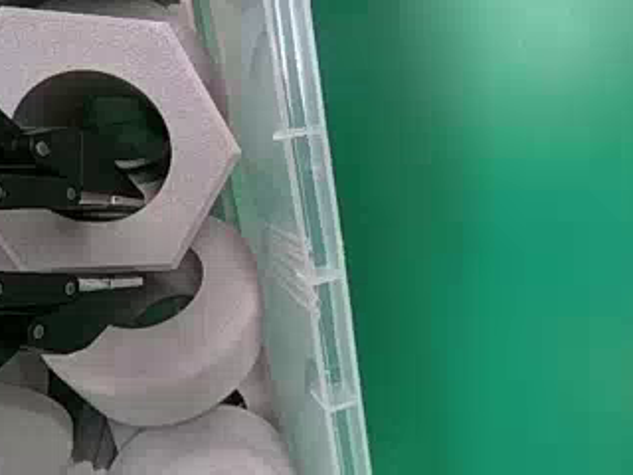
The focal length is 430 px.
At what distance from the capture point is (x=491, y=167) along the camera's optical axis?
0.327m

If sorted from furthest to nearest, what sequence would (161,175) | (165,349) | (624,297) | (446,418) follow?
(624,297), (446,418), (161,175), (165,349)

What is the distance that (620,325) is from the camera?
15.43 inches

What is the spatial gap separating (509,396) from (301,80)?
0.345 m

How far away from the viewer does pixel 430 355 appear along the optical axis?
1.103 feet

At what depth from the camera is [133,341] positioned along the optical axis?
170 mm

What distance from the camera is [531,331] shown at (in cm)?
36.2

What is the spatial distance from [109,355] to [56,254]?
0.164 ft

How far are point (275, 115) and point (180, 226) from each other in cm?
4.9

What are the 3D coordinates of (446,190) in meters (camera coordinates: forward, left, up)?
(0.319, -0.096, 0.035)

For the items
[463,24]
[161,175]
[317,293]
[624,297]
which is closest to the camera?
[317,293]

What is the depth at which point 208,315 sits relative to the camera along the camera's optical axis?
0.179 meters

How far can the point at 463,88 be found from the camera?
311 millimetres

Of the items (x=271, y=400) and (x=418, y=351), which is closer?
(x=271, y=400)

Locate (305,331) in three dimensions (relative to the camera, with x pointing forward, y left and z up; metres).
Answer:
(0.154, 0.004, -0.034)

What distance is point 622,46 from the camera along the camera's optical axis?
344 millimetres

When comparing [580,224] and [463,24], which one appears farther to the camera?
[580,224]

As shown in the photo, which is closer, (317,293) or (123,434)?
(317,293)

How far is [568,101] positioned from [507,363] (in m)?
0.219

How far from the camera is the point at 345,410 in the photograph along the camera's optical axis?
0.502 feet

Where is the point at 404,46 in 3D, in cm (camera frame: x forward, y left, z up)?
(29.4, -6.1, 13.2)

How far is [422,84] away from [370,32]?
0.166 ft
